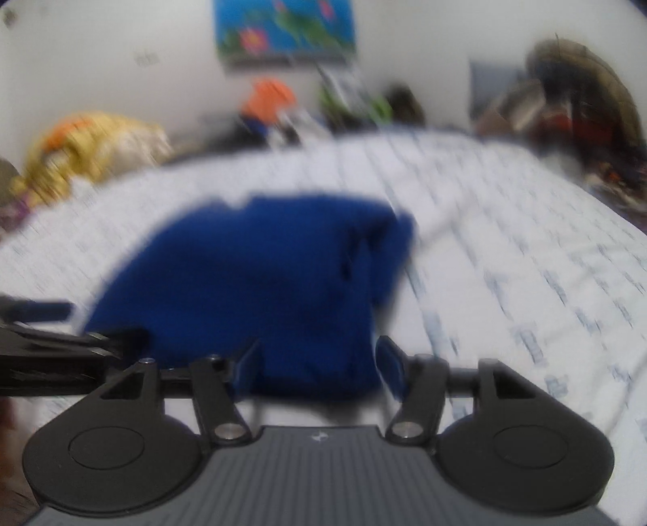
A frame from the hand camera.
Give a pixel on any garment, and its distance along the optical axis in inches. (251, 283), 7.8 inches
